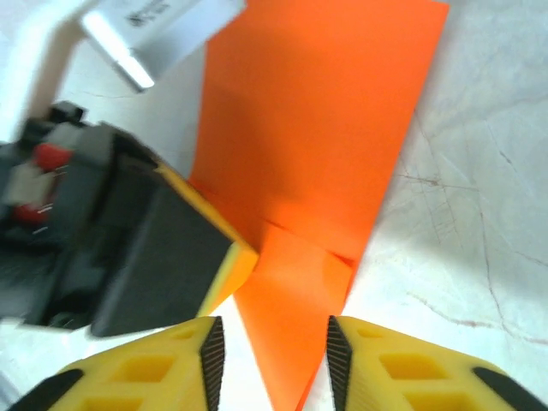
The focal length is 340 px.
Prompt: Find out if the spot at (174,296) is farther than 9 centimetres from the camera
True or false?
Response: True

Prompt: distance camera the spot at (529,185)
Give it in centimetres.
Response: 11.1 centimetres

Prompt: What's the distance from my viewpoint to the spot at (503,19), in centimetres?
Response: 11.0 centimetres

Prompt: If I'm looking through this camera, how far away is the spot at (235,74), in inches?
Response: 6.2 inches

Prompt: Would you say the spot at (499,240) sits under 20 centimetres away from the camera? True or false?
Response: True

